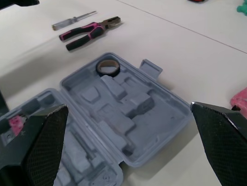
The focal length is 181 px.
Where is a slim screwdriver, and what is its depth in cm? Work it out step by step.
Location: (72, 21)
Edge pixels: (52, 28), (96, 11)
Apparent size = √((96 - 52)² + (28 - 11)²) = 47 px
Real size ≈ 13.2 cm
Depth = focal length · real size / apparent size = 181 · 13.2 / 47 = 50.8 cm
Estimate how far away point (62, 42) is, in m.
0.436
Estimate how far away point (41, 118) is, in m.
0.074
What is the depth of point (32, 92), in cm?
34.0
